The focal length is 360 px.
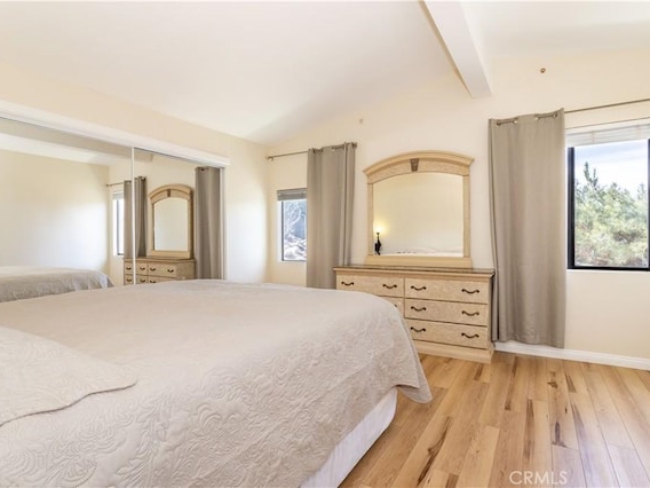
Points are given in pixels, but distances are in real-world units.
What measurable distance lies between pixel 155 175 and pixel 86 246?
0.88m

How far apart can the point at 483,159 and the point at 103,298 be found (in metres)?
3.35

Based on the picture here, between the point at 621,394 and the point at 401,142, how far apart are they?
2.90 meters

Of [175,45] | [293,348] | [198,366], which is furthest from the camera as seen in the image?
[175,45]

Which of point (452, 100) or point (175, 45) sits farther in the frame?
point (452, 100)

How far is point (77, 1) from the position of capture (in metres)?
2.09

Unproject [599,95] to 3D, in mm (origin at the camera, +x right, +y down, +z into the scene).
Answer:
(2347, -1267, 3003)

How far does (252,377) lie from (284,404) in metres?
0.18

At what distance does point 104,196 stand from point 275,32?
195cm

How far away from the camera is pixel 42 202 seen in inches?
107

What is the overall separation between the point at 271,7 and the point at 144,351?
90.9 inches

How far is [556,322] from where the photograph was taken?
10.2 ft

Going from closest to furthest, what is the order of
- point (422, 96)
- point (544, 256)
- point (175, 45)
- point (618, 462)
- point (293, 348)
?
point (293, 348) < point (618, 462) < point (175, 45) < point (544, 256) < point (422, 96)

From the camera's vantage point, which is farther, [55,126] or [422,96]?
[422,96]

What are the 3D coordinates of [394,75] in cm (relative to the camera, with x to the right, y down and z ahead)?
(69, -167, 353)

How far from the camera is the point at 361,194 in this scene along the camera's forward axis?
4173 millimetres

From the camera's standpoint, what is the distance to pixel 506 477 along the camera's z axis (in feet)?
5.30

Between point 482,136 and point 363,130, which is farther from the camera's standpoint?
point 363,130

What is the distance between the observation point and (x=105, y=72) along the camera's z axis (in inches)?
107

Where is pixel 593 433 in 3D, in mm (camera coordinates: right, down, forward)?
(1489, 1049, 1946)

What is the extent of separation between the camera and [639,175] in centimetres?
296

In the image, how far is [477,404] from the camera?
2317mm

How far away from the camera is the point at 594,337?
306 centimetres
